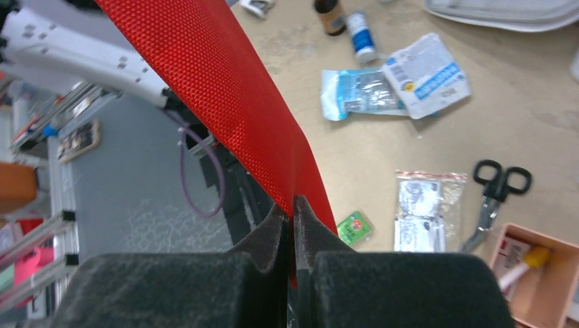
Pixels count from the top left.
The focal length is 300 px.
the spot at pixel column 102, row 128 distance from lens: 741 millimeters
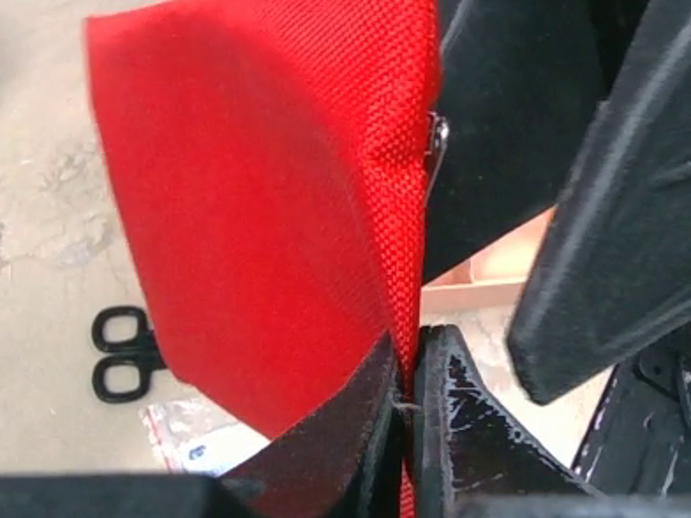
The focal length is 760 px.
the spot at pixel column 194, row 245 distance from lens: 180 millimeters
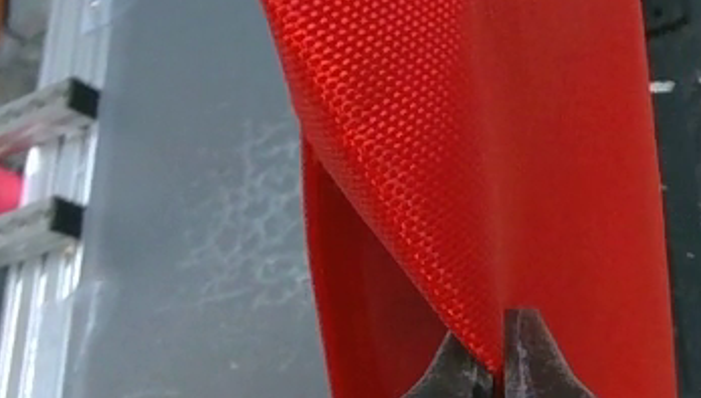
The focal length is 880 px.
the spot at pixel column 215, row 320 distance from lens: 611 millimeters
